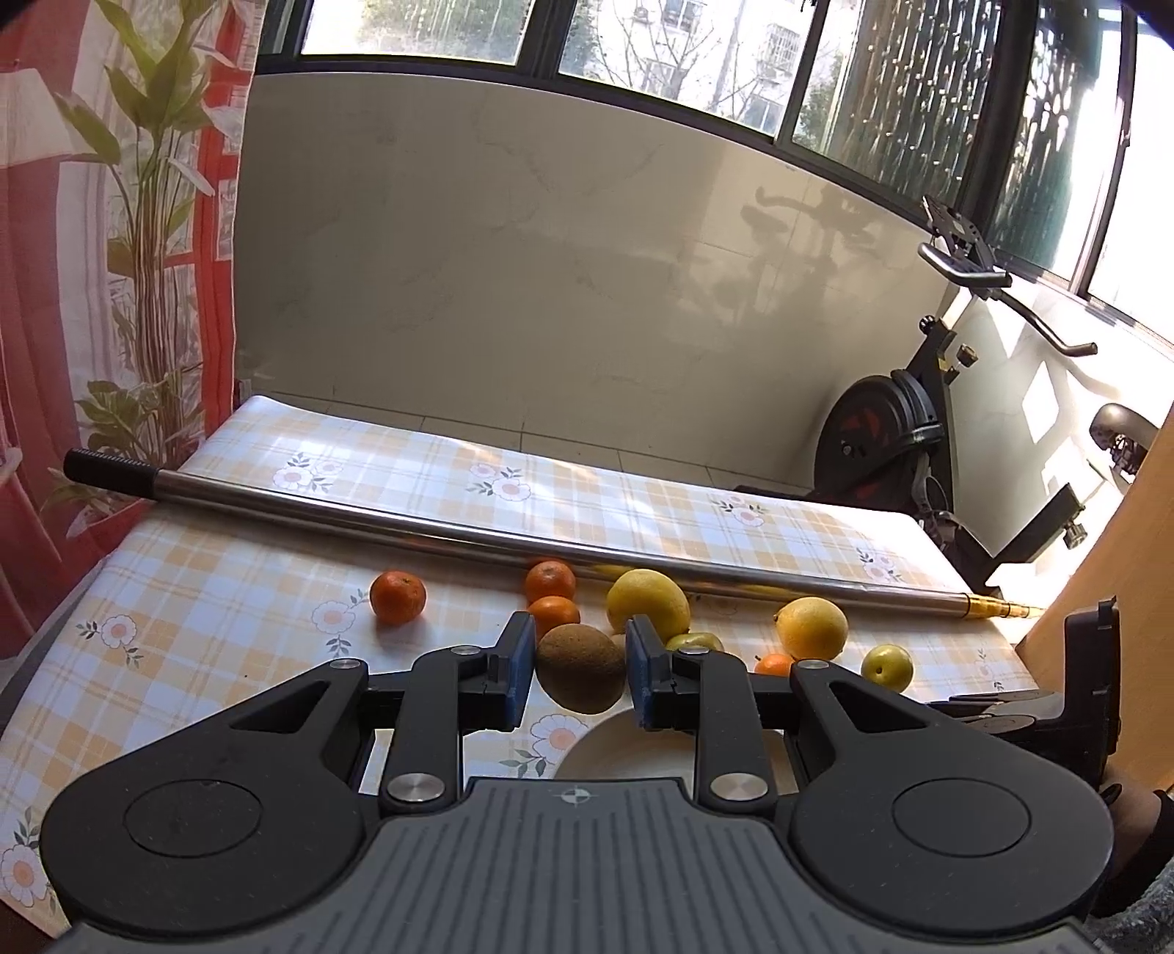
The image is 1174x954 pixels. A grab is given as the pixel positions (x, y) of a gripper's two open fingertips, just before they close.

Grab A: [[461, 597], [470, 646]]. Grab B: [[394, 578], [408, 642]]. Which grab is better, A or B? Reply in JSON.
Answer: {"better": "B", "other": "misses"}

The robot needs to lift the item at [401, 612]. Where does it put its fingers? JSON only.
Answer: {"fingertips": [[357, 609], [437, 604]]}

